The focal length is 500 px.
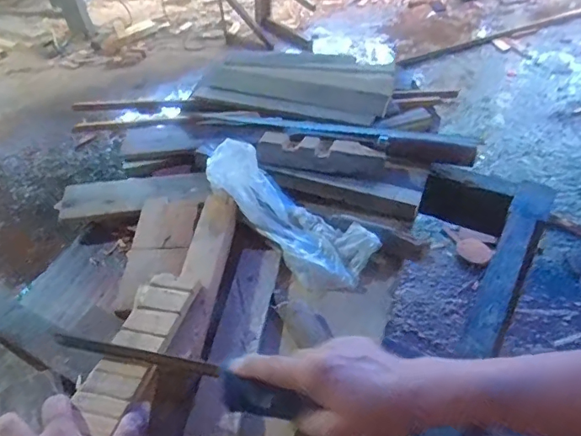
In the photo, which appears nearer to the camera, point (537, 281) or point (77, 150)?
point (537, 281)

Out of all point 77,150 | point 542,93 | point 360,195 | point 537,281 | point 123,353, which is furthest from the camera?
point 542,93

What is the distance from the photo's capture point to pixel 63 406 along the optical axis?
0.402 metres

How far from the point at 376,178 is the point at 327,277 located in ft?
0.605

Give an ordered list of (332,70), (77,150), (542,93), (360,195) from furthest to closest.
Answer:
(542,93)
(77,150)
(332,70)
(360,195)

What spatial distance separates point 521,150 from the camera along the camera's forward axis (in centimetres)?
194.7

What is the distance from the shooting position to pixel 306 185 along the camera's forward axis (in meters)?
0.666

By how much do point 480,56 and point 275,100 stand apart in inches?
85.18

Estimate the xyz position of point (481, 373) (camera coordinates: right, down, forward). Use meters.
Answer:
(0.134, 0.109, 0.350)

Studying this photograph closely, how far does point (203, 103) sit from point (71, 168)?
4.486ft

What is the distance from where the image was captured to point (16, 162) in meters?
2.165

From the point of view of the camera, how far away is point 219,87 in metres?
0.896

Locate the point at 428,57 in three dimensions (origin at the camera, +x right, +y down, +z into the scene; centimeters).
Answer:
(66.6, -77.6, 241.0)

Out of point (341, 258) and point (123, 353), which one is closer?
point (123, 353)

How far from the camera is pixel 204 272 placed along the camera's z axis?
21.15 inches

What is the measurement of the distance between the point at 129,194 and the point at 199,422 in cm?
34.3

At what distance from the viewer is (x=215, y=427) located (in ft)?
1.454

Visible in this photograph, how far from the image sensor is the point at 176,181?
2.283 feet

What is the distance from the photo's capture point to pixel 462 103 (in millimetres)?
2211

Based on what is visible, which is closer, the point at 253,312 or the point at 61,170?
the point at 253,312

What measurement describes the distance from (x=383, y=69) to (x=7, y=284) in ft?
4.552

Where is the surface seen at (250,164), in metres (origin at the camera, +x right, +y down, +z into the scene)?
(-0.051, -0.068, 0.633)

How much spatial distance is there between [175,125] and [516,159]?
1519mm
